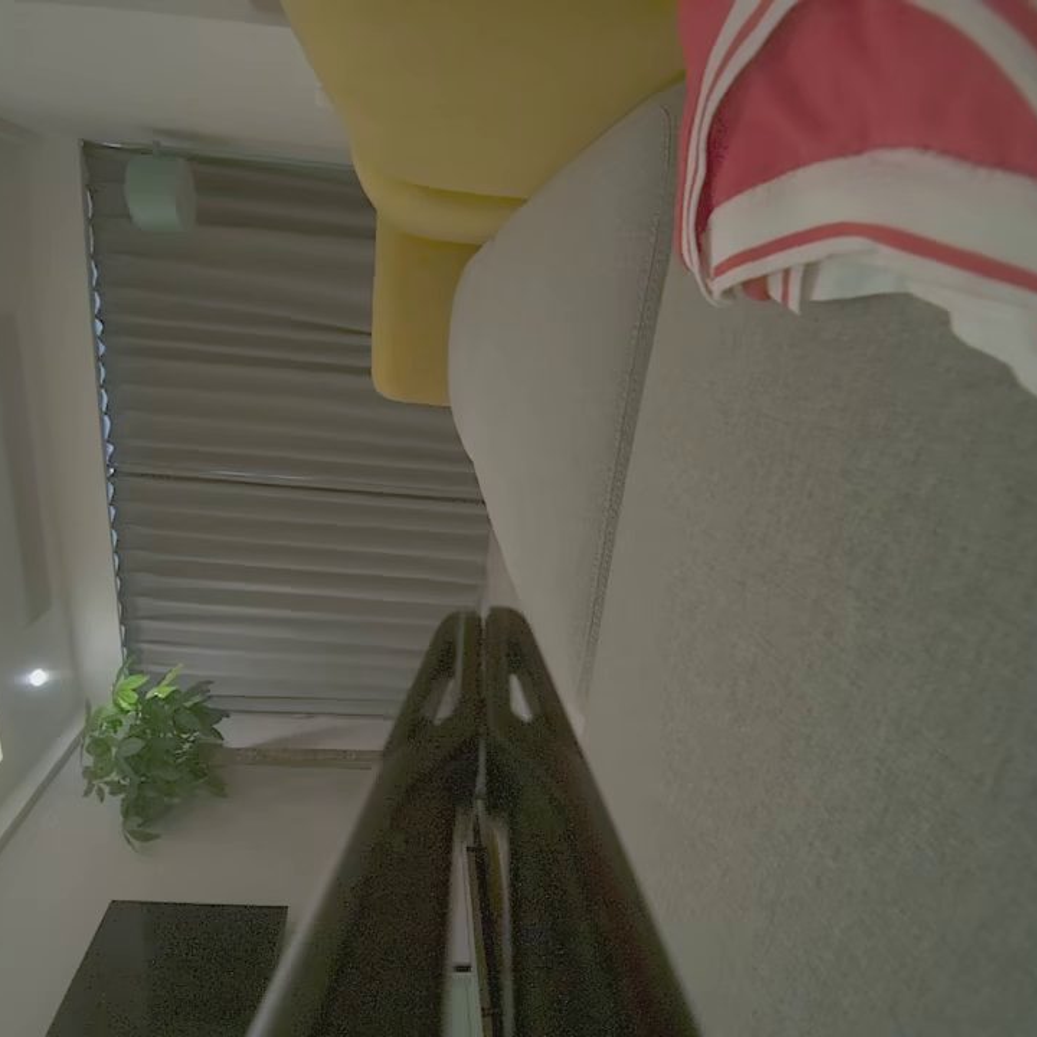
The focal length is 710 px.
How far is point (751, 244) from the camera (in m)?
0.19
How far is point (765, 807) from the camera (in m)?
0.22
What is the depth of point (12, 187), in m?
3.07
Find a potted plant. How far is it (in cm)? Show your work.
Location: (151, 739)
Endpoints: (149, 841), (155, 682)
Apparent size = √((155 - 149)² + (841 - 682)²) = 159 px
True size ≈ 73.5 cm
Depth = focal length × true size / apparent size = 710 × 73.5 / 159 = 328.2 cm
